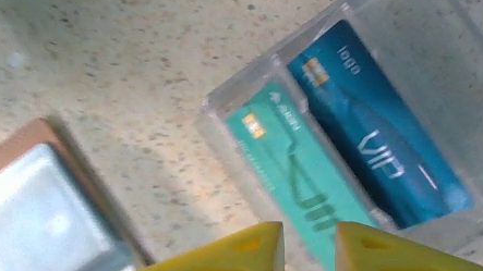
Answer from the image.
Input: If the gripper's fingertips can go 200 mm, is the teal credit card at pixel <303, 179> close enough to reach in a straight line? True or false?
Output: true
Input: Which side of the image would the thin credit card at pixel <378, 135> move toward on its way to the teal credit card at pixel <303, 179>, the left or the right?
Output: left
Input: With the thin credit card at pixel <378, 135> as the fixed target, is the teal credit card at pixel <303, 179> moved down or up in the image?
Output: up
